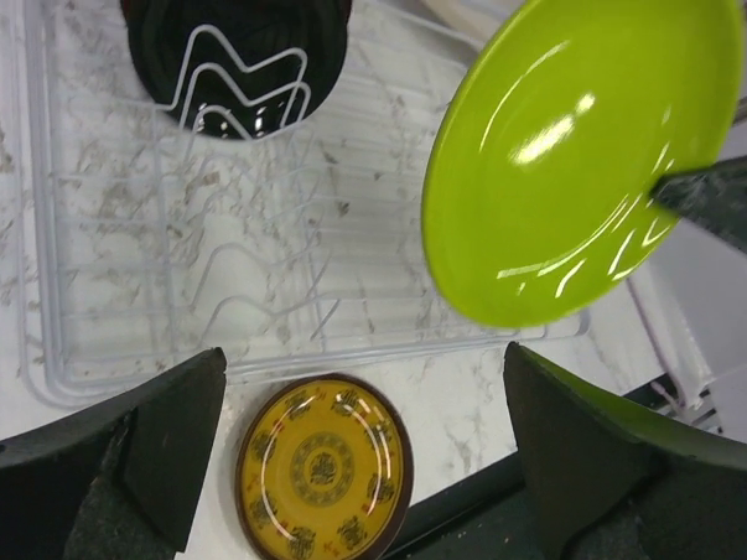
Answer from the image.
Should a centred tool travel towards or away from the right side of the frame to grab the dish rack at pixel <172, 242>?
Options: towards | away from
away from
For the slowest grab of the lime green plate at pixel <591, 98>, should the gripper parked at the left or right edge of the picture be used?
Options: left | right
left
